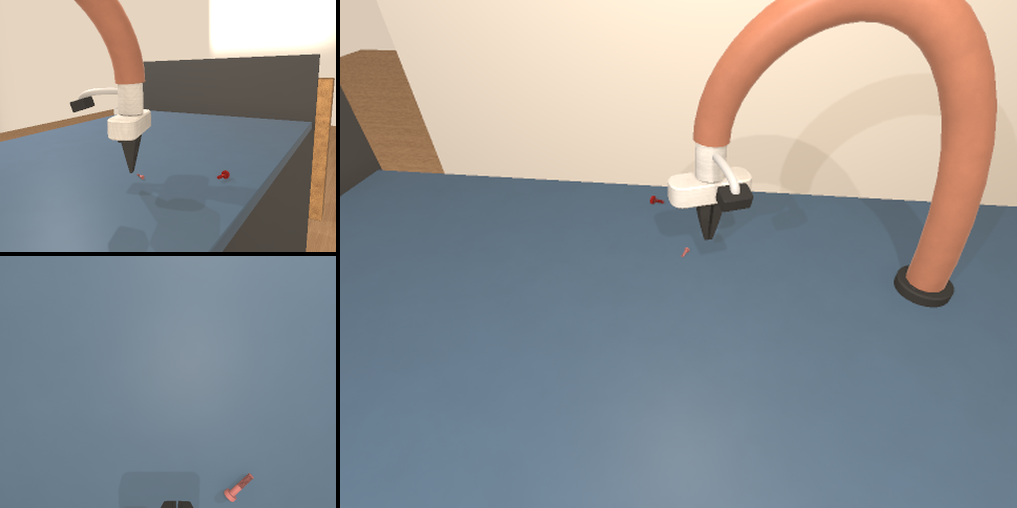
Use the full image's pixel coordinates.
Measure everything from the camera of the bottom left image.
Which way is the bolt at column 238, row 487 from the gripper, left or right?
A. left
B. right
B
